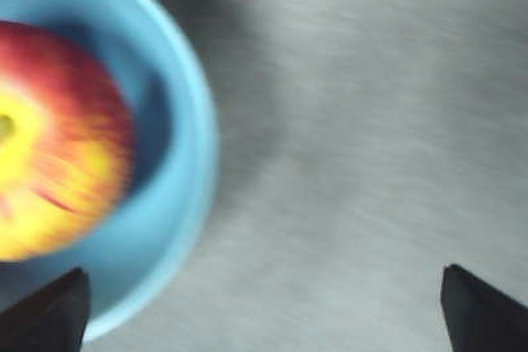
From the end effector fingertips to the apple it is 9.3 cm.
